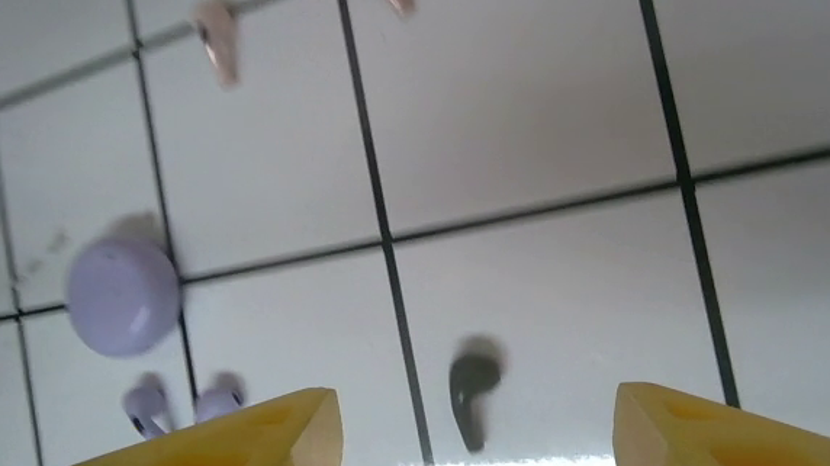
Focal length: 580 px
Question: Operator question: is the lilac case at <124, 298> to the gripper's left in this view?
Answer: Yes.

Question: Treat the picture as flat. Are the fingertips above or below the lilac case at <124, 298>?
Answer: Below.

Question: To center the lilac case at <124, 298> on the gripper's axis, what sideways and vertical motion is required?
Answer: 133 mm left; 58 mm down.

